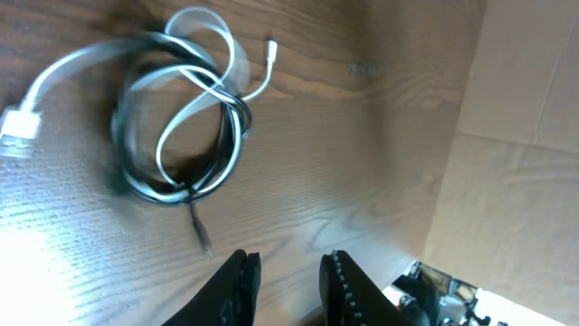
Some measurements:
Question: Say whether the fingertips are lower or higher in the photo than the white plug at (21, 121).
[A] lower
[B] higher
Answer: [A]

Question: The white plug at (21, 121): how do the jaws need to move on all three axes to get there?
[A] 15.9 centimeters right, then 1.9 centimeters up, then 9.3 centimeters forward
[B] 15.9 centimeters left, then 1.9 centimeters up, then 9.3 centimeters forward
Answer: [B]

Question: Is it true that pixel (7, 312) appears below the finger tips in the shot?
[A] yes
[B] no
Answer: [A]

